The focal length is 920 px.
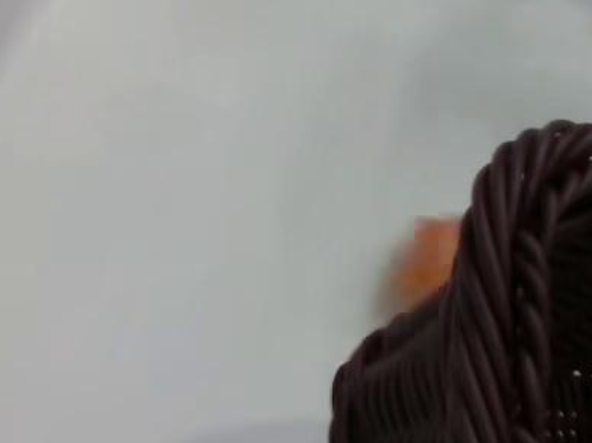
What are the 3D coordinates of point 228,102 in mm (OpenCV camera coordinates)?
(-42, -73, 568)

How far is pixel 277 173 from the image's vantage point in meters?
0.54

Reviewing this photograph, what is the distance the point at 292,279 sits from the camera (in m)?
0.50

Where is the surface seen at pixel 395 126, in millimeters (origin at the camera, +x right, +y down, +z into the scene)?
(61, -58, 574)

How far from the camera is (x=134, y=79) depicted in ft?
1.87

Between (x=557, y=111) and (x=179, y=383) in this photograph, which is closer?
(x=179, y=383)

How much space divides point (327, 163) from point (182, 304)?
0.421 feet

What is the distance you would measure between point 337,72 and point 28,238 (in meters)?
0.22

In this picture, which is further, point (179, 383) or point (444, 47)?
point (444, 47)

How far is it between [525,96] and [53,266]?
0.32 m

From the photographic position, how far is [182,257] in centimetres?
50.0

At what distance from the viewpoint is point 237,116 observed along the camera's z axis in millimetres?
562

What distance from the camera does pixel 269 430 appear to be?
450mm

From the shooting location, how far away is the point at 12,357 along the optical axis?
1.546 feet

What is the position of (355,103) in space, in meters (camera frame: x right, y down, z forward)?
(0.037, -0.073, 0.580)

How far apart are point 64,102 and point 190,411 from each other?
21.9cm

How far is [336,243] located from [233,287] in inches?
2.56

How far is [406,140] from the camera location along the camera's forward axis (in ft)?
1.86

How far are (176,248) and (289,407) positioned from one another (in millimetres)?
110

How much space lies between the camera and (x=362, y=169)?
1.801 ft
